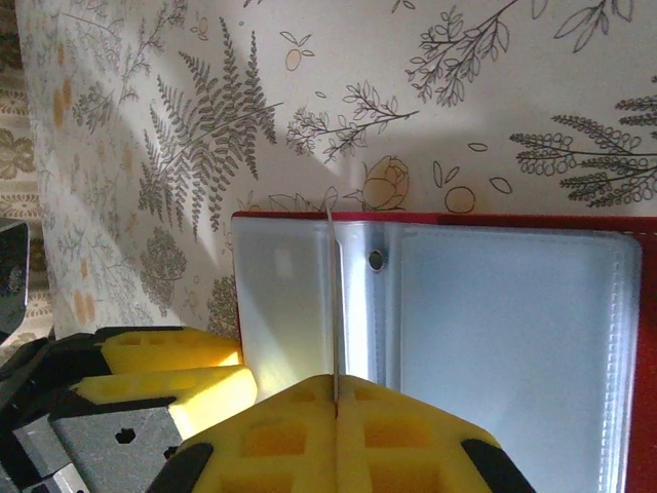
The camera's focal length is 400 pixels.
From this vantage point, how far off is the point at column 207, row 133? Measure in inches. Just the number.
7.9
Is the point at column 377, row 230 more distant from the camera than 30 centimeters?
nope
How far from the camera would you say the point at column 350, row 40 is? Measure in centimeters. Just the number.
13.2
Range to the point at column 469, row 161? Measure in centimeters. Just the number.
10.8
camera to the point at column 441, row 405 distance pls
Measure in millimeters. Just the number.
112
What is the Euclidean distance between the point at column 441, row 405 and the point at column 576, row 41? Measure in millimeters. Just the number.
96
